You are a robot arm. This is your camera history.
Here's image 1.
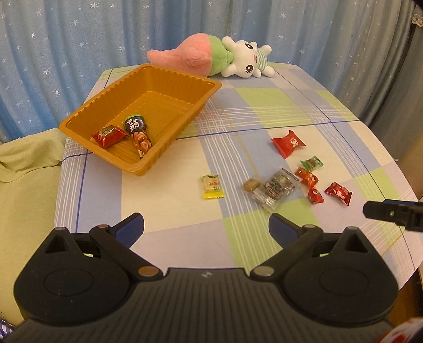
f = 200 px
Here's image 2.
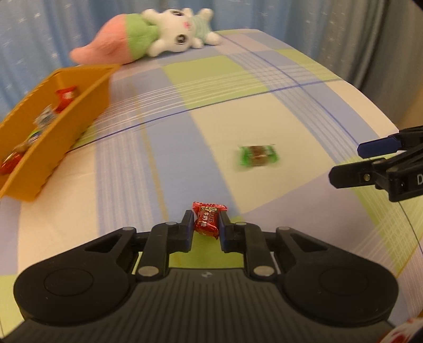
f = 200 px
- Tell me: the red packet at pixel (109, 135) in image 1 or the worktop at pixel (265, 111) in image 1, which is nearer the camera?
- The red packet
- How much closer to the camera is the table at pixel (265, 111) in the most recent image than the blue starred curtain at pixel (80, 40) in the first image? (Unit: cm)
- 22.4 cm
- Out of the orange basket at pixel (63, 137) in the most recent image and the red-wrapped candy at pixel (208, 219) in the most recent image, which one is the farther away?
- The orange basket
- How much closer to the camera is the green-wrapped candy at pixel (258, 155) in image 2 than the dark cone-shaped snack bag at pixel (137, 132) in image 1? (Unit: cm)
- 11.9 cm
